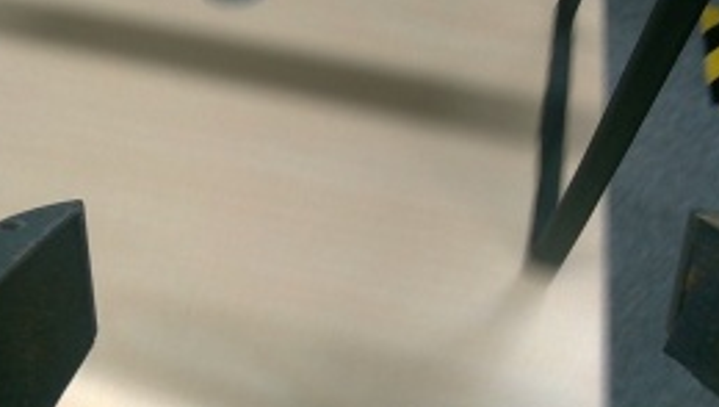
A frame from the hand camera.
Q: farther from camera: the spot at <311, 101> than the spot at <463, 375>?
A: Yes.
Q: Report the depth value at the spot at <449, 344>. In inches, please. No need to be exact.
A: 10 inches.
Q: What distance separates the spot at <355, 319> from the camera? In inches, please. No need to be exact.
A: 10 inches.
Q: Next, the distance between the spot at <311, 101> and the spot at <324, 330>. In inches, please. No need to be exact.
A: 6 inches.
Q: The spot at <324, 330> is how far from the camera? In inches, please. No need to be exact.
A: 10 inches.
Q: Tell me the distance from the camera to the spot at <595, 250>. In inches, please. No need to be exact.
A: 11 inches.
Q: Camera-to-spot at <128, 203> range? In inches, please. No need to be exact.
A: 12 inches.
